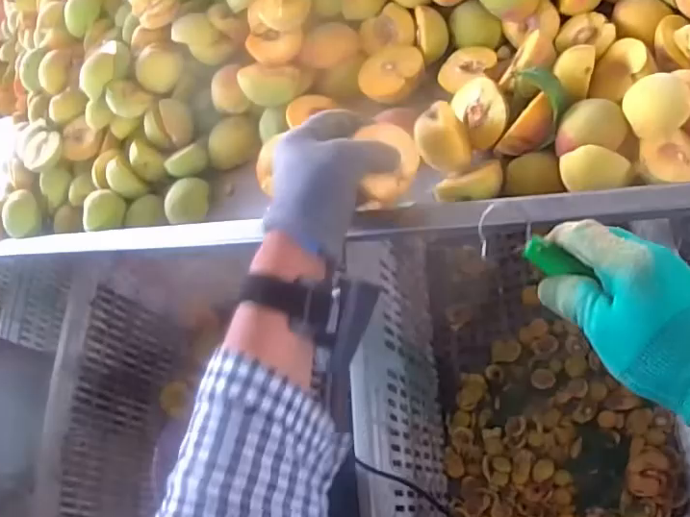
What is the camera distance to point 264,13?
0.59 m

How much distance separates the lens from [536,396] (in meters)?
0.78

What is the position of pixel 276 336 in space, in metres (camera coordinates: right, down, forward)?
(-0.044, 0.049, 0.367)

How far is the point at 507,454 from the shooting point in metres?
0.76

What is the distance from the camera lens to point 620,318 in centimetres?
28.8

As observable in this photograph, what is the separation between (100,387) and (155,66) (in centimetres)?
51.0

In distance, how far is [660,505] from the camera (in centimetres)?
63.5

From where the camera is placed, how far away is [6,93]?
98.1 cm

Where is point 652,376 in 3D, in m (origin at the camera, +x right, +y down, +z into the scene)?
(0.159, 0.066, 0.278)

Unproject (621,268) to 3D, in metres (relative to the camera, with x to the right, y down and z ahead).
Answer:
(0.146, 0.007, 0.291)

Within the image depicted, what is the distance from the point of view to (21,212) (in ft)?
2.38

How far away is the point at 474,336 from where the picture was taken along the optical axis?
34.21 inches

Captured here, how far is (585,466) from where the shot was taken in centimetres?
70.3
